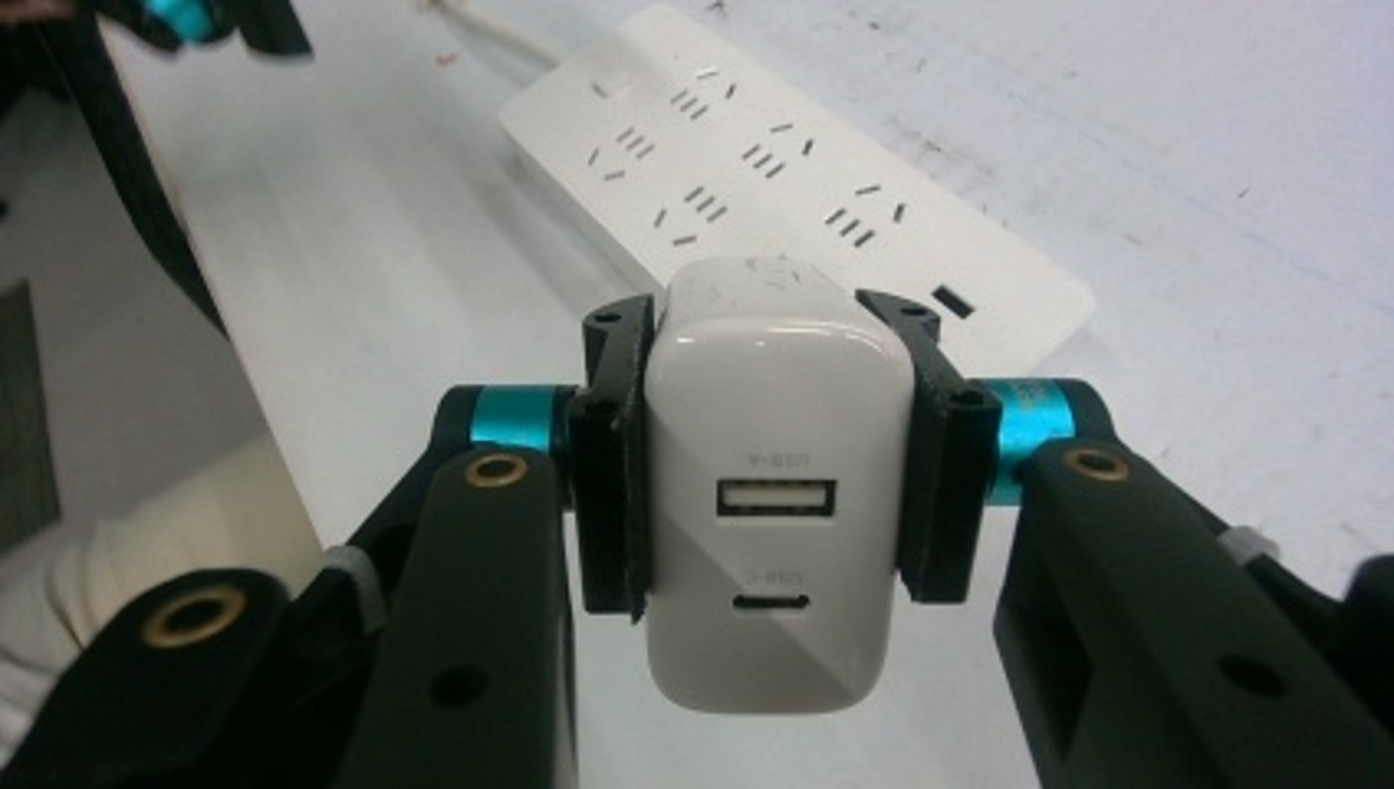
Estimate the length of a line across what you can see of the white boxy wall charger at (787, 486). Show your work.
Physical size ≈ 3.2 cm
Endpoints: (652, 486), (899, 486)
Size in the image = 899 - 652 = 247 px
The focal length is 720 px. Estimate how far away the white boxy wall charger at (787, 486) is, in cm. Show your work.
Depth = focal length * physical size / size in the image = 720 * 3.2 / 247 = 9.3 cm
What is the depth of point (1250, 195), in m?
0.23
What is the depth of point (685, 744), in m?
0.19
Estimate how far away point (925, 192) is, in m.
0.22
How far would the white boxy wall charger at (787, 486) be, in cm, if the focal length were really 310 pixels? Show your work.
Depth = focal length * physical size / size in the image = 310 * 3.2 / 247 = 4.0 cm
